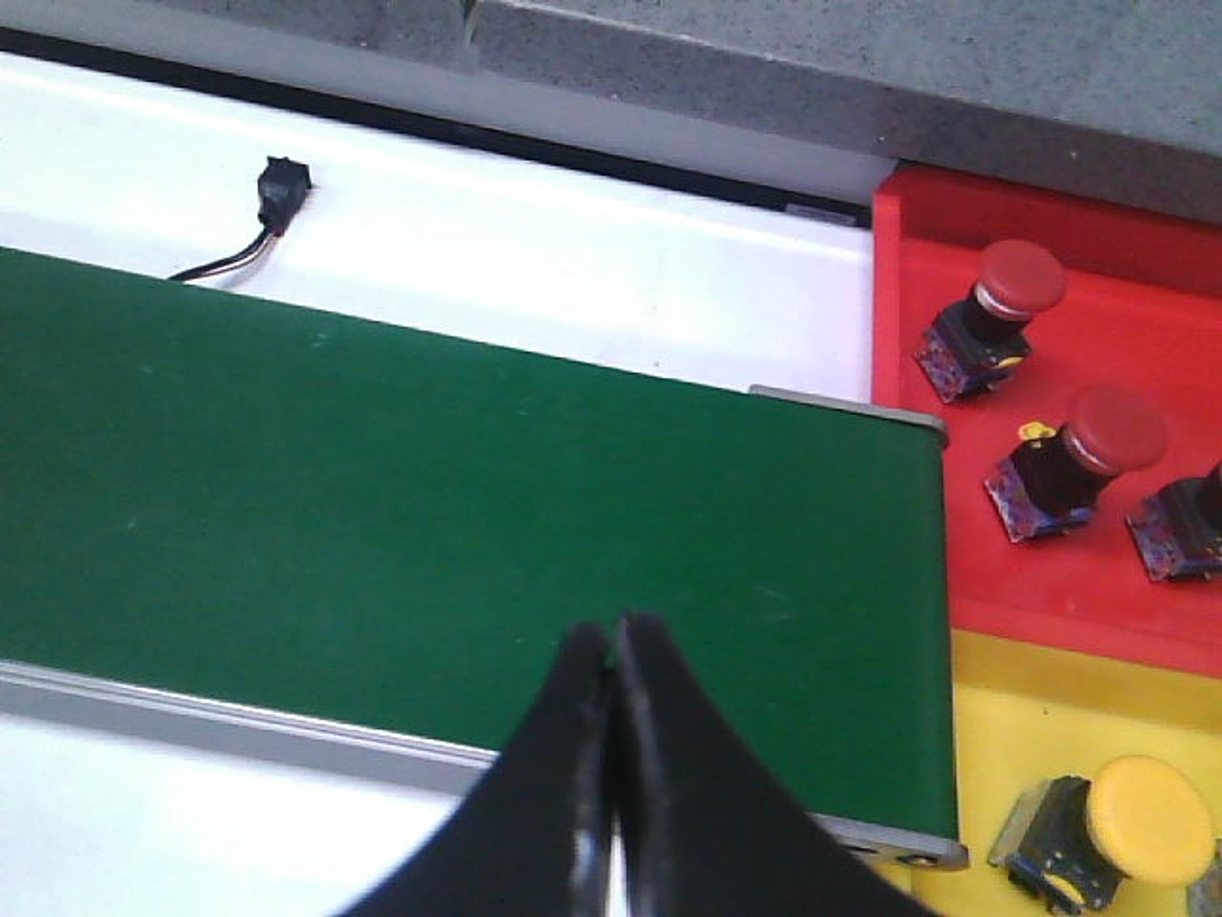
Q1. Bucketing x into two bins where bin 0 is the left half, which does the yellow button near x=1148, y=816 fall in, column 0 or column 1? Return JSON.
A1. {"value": "column 1"}

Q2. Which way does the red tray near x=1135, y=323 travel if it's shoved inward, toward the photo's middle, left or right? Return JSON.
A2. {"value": "left"}

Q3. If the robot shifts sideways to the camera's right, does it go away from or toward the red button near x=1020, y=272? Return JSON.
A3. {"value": "toward"}

